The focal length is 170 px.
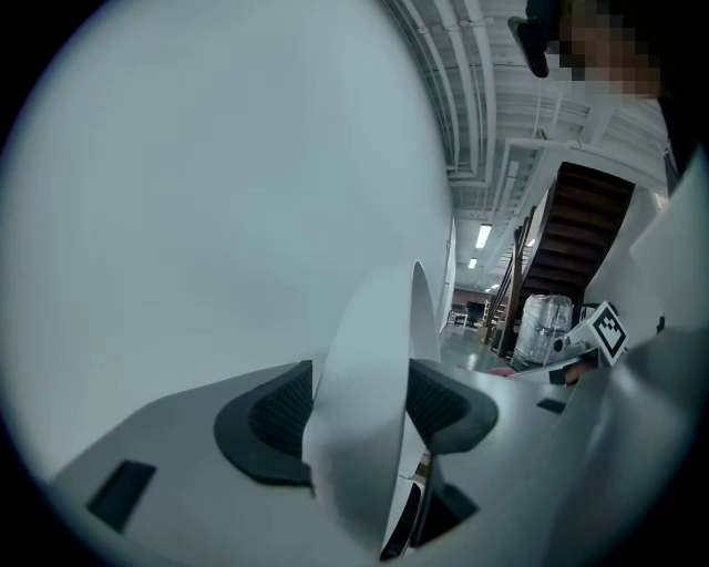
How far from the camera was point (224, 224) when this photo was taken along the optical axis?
152 mm

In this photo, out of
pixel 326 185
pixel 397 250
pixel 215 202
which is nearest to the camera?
pixel 215 202

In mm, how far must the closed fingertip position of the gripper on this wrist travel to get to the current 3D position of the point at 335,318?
235

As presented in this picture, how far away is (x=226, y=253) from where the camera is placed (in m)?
0.161

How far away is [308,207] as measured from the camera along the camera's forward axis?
24.2 centimetres

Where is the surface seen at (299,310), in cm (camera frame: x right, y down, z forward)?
(-9.0, 4.6, 26.2)

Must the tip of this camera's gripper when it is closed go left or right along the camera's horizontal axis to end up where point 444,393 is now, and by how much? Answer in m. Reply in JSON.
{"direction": "right", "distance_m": 0.027}

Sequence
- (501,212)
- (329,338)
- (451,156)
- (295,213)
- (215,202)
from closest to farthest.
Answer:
(215,202) → (295,213) → (329,338) → (451,156) → (501,212)

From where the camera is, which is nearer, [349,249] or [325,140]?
[325,140]

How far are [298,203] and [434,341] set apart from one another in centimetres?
31.7

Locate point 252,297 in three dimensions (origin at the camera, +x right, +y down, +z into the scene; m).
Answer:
(-0.133, 0.019, 0.195)

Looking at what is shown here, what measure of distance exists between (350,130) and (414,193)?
1.545ft

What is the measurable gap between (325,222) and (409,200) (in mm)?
480

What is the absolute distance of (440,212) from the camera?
1270 millimetres

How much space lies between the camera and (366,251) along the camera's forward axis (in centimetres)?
39.6

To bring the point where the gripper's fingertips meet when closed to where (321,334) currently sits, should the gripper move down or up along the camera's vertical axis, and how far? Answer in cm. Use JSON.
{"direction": "down", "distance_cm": 4.8}

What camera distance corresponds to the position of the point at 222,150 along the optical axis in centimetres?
12.5

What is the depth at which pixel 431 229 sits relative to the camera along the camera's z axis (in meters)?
1.015

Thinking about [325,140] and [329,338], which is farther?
[329,338]

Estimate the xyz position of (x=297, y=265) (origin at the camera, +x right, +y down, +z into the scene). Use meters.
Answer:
(-0.088, -0.027, 0.246)

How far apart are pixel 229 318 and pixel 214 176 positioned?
16.4cm

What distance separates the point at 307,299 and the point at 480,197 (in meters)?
3.012

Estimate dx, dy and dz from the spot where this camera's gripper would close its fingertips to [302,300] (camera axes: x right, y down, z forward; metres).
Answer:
(-0.093, -0.024, 0.155)

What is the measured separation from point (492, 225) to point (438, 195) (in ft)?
7.552

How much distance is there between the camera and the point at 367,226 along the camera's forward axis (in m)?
0.384

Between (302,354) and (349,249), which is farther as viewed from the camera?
(349,249)

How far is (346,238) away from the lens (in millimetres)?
329
